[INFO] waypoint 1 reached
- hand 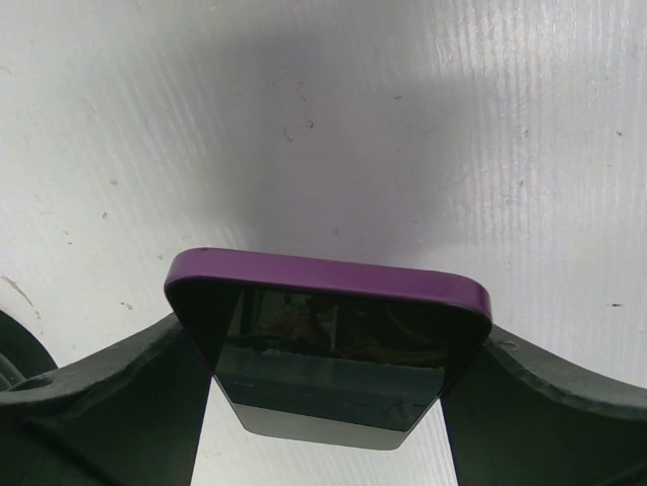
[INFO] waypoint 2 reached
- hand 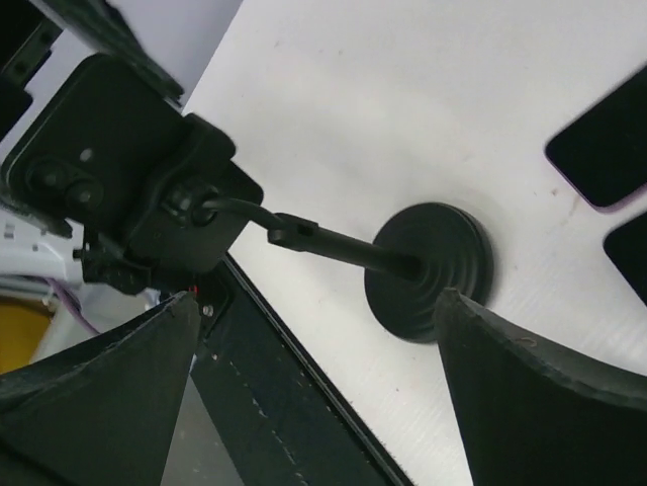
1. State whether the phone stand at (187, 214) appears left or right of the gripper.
Left.
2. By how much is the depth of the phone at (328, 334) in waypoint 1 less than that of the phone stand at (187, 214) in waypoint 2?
11.6 centimetres.
